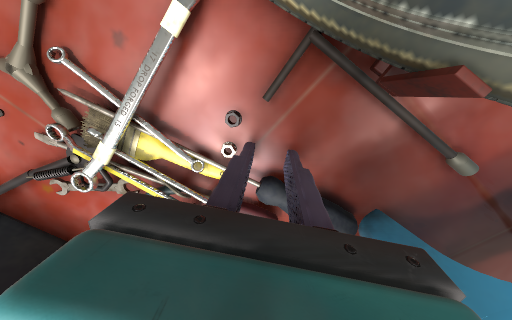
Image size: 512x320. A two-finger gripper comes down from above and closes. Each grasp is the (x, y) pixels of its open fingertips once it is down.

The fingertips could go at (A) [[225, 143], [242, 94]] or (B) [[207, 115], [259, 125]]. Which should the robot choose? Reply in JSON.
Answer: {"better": "B", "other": "blocked"}

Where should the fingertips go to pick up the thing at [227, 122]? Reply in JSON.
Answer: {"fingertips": [[221, 104], [246, 131]]}

